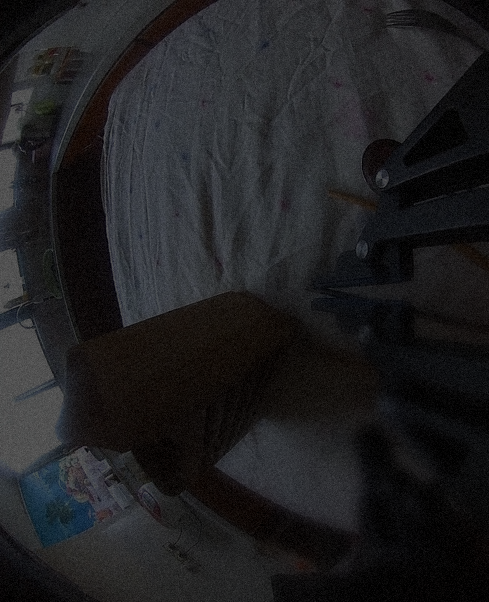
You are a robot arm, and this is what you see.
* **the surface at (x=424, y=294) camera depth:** 11 centimetres
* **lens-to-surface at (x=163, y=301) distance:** 28 centimetres
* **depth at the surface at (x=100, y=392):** 8 centimetres
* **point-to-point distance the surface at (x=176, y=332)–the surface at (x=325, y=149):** 14 centimetres
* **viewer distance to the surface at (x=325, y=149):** 12 centimetres
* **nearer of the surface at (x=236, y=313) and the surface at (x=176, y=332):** the surface at (x=176, y=332)
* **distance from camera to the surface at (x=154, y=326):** 13 centimetres
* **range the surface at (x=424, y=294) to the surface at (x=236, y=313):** 12 centimetres
